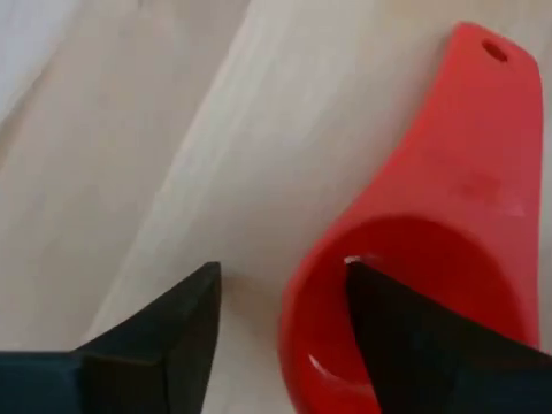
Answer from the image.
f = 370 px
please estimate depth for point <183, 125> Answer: 4.5 inches
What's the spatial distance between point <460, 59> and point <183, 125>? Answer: 3.5 inches
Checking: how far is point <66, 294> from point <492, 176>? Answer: 5.2 inches
